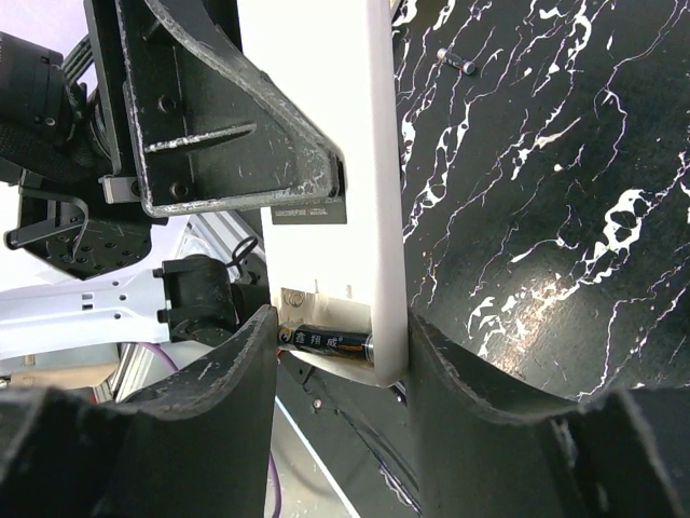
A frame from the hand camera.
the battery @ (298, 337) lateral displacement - 15 millimeters to the left
